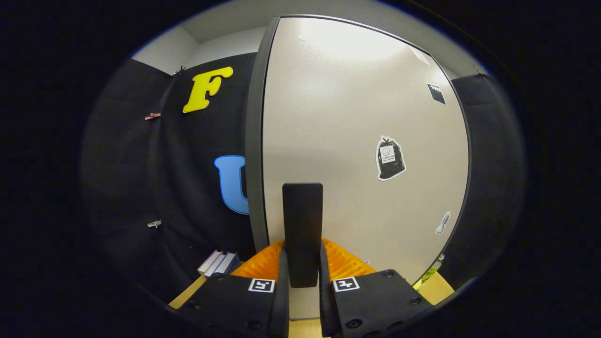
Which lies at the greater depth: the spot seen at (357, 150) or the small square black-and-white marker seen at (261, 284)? spot seen at (357, 150)
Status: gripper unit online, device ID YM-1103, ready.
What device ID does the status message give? The device ID is YM-1103.
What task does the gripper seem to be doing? Gripping a black handle-like part
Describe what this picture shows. A fisheye view shows a gripper with orange fingers at a black upright part in front of a large pale panel with stickers, beside black cloth with big letters on it.
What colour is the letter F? The letter F is yellow.
